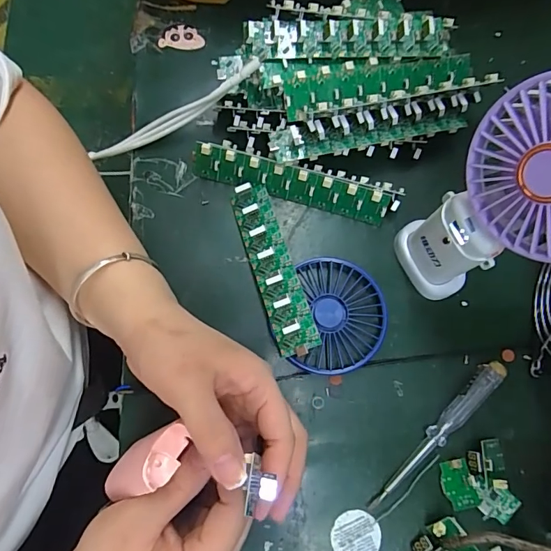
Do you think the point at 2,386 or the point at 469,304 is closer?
the point at 2,386

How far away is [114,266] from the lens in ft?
0.920

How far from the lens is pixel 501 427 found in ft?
1.032

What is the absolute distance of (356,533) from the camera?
0.967 feet

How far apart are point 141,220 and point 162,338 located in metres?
0.132

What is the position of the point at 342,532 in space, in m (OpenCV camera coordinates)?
(0.046, 0.177, 0.295)

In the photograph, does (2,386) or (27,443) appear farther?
(27,443)

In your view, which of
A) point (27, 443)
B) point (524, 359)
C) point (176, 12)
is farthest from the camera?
point (176, 12)

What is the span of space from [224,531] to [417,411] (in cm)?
16.0

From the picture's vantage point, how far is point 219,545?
0.754ft

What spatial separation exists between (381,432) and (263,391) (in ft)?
0.351

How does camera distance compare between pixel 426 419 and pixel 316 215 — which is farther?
pixel 316 215

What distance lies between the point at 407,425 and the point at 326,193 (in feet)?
0.607

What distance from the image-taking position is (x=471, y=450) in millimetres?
306

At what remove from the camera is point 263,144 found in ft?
1.138

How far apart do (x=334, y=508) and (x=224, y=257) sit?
198 mm

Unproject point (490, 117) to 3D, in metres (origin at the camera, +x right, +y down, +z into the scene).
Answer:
(0.110, -0.081, 0.220)

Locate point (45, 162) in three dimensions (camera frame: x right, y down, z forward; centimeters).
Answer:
(-16.3, -8.0, 30.5)

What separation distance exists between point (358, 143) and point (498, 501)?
0.902ft

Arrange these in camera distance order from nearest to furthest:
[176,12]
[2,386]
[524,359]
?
[2,386], [524,359], [176,12]

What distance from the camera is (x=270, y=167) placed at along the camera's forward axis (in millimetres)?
337

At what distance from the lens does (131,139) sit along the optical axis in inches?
14.00

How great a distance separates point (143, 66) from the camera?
1.239ft
